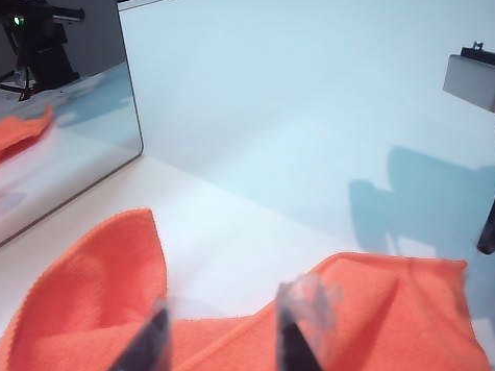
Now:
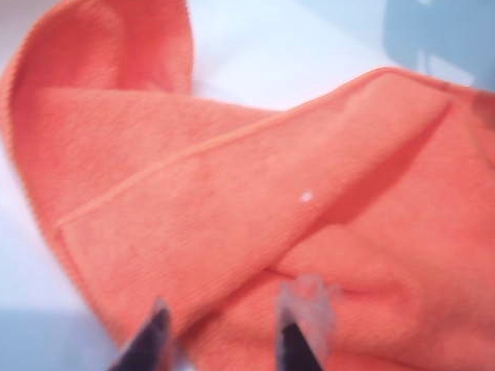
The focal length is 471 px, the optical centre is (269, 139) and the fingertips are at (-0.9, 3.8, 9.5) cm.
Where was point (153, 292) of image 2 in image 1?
out of view
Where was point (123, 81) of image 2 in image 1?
[106, 316]
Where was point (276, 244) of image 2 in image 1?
out of view
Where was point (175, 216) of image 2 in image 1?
out of view
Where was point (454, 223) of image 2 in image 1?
out of view
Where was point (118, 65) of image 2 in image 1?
[101, 304]
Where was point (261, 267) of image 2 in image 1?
out of view
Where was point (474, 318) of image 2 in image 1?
out of view
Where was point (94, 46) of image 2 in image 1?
[80, 292]
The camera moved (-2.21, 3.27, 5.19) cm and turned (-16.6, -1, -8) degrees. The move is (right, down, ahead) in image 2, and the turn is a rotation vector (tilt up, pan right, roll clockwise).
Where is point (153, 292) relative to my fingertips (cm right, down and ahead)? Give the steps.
Same point in image 1: out of view, so can't triangulate
Estimated depth ≈ 17.3 cm
Right of the camera = (x - centre x) * depth / focal length = (153 - 269) * 17.3 / 471 = -4.3 cm
Down from the camera = (y - centre y) * depth / focal length = (292 - 139) * 17.3 / 471 = 5.6 cm
From the fingertips = (right, down, depth) - fingertips = (-4.3, 5.6, 17.3) - (-0.9, 3.8, 9.5) = (-3.4, 1.8, 7.8) cm
Between the fingers? no
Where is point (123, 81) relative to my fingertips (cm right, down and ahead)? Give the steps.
Same point in image 1: (106, 316)
Lens distortion: small
With the camera's turn undone = (106, 316) rotated by (16.6, 1, 8) degrees = (111, 150)
Parallax in y = 150 - 81 = 69 px
Pixels from centre = 150 - 139 = 11 px
Depth = (focal length * move down - pixels from centre * move ahead) / parallax = (471 * 3.27 - 11 * 5.19) / 69 = (1540.17 - 57.09) / 69 = 1483.08 / 69 = 21.5 cm
Right of the camera = (x - centre x) * depth / focal length = (123 - 269) * 21.5 / 471 = -6.7 cm
Down from the camera = (y - centre y) * depth / focal length = (81 - 139) * 21.5 / 471 = -2.6 cm
From the fingertips = (right, down, depth) - fingertips = (-6.7, -2.6, 21.5) - (-0.9, 3.8, 9.5) = (-5.8, -6.4, 12.0) cm
Between the fingers? no
